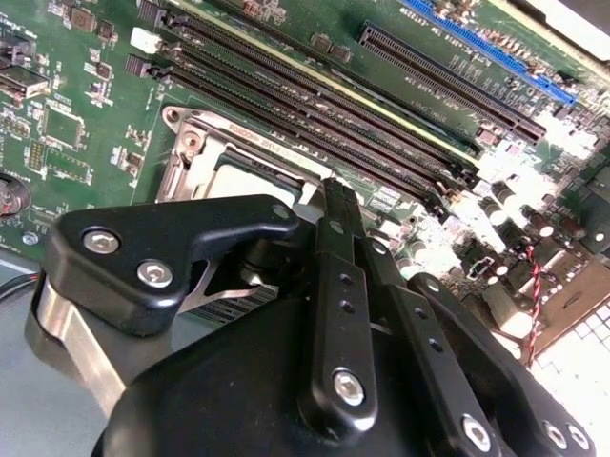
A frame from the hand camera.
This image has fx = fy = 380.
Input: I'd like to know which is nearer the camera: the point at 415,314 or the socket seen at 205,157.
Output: point at 415,314
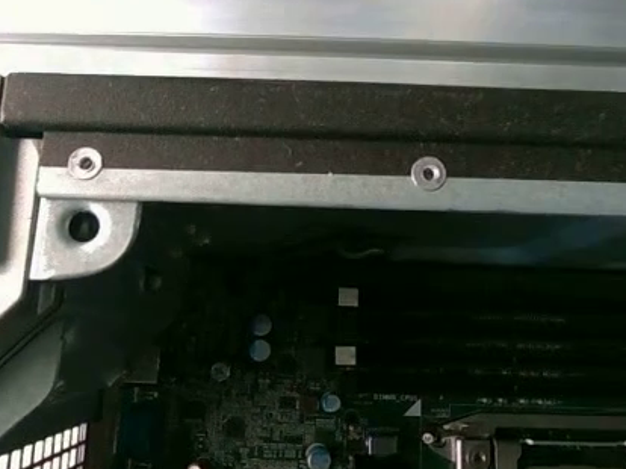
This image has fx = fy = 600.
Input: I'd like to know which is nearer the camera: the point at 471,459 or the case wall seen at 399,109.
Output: case wall seen at 399,109
